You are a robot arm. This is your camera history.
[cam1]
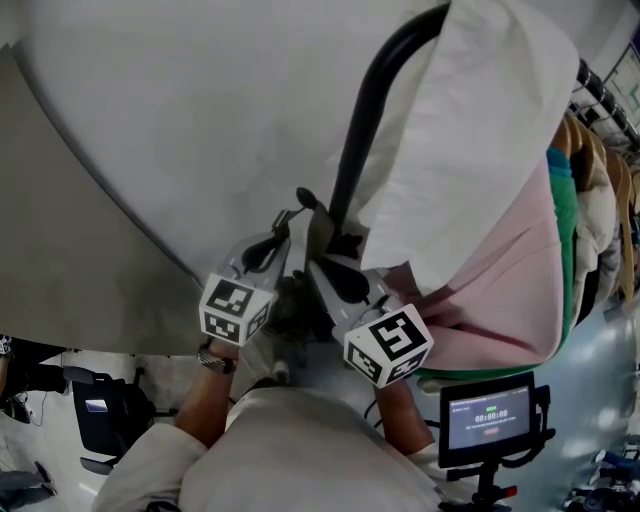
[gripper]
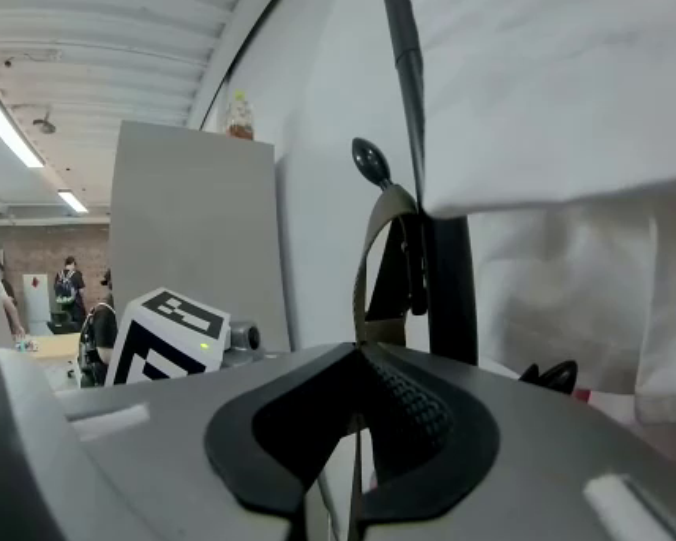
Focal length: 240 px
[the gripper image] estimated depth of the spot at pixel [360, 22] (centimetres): 36.6
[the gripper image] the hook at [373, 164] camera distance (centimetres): 13.3
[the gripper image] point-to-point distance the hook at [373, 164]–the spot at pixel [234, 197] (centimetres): 52.4
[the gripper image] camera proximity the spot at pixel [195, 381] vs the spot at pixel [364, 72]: spot at pixel [195, 381]
